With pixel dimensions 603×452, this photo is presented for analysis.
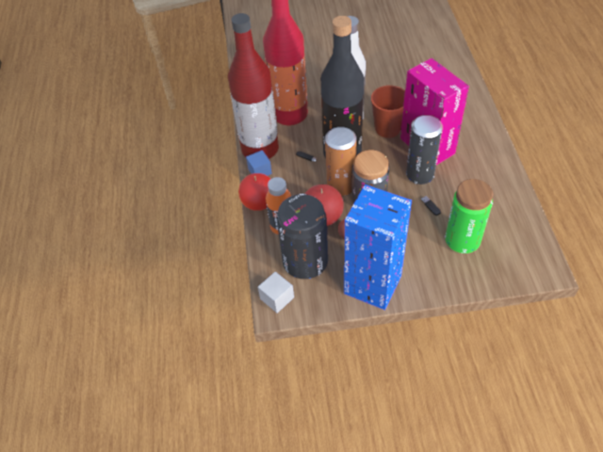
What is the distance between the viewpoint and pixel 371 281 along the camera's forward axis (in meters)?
0.99

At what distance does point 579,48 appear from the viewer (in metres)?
2.63

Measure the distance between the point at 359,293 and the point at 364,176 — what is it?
0.20 metres

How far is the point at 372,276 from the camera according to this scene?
3.218 ft

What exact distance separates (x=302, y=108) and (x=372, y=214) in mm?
457

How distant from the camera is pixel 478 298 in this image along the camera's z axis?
1.05 metres

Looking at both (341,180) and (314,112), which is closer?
(341,180)

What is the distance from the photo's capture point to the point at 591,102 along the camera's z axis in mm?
2438

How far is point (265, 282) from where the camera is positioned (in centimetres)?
104.2

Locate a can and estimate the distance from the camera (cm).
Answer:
(340, 159), 110.7 cm

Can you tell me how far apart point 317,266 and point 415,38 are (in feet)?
2.24

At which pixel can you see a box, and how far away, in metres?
[435, 102], 1.109 metres

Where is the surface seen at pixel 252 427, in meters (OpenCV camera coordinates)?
(-0.133, 0.553, 1.753)

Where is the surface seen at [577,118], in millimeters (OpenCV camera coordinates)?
(1041, -407, 2391)

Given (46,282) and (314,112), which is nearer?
(314,112)

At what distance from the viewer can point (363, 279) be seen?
3.281 feet

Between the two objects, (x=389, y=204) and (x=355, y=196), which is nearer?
(x=389, y=204)

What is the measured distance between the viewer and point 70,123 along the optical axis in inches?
99.02

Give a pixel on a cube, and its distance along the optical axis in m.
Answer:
[259, 164], 1.205 m

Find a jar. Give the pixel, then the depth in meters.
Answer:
(369, 172), 1.088 meters

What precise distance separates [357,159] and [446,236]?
204 mm
